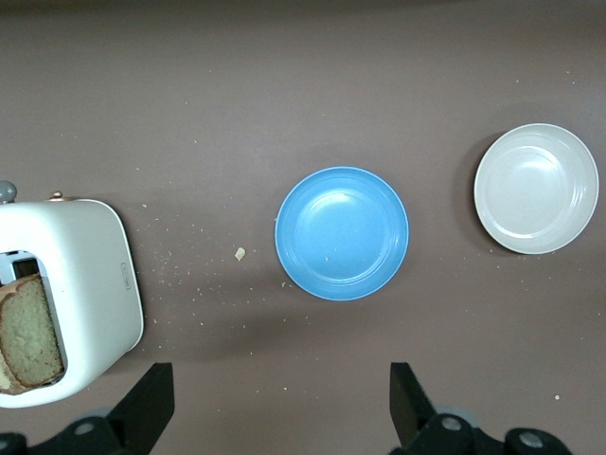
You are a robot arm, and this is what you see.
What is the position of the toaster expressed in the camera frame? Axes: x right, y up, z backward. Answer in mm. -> -260, -11, -398
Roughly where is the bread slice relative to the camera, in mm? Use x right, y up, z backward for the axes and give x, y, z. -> -269, -121, -356
